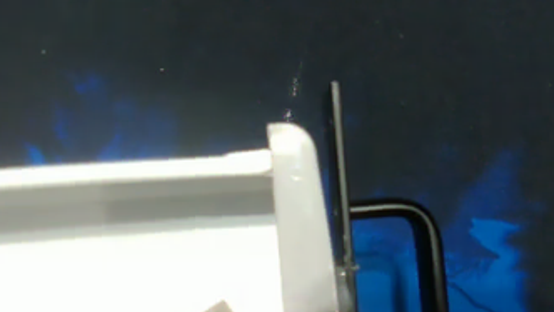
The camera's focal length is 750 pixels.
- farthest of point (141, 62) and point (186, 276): point (141, 62)
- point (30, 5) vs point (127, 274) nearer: point (127, 274)
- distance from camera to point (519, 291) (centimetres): 36.2
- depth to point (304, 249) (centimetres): 18.8
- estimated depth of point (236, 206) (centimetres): 26.6
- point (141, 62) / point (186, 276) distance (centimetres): 14.4
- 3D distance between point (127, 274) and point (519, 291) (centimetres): 19.7
